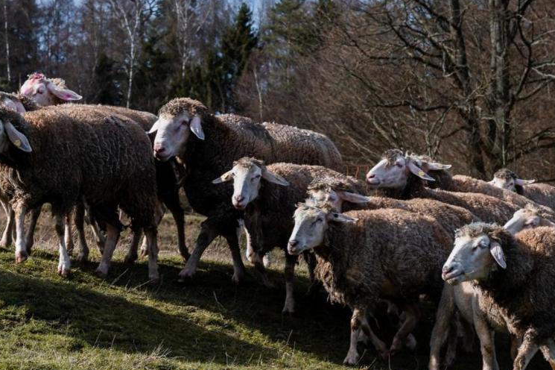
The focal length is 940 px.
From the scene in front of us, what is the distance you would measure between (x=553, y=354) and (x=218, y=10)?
56962 millimetres

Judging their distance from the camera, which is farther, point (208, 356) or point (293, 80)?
point (293, 80)

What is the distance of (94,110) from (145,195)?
1282mm

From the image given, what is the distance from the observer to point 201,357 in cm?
916

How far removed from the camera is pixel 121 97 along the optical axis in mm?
53290

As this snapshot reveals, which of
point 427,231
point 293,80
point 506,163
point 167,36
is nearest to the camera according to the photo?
point 427,231

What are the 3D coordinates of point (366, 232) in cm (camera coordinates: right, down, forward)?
(97, 52, 1025)

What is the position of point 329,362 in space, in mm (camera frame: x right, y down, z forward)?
(541, 1823, 9772)

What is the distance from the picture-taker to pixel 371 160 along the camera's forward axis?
26614 millimetres

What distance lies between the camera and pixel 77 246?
41.9ft

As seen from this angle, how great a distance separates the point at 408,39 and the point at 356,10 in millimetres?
1555

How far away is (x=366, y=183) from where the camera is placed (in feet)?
46.0

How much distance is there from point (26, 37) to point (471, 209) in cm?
4346

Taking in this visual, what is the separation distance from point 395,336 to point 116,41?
158 ft

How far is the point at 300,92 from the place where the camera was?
39176mm

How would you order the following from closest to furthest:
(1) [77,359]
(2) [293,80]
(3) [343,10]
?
(1) [77,359], (3) [343,10], (2) [293,80]

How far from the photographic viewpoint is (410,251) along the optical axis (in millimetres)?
10255

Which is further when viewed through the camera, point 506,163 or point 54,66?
point 54,66

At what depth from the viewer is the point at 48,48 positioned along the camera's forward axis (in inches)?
2149

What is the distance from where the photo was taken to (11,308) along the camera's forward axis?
924 centimetres

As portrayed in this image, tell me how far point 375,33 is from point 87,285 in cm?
1352

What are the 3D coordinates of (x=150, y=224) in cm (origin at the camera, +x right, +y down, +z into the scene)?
(-159, 49, 1201)

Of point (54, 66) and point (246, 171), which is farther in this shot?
point (54, 66)
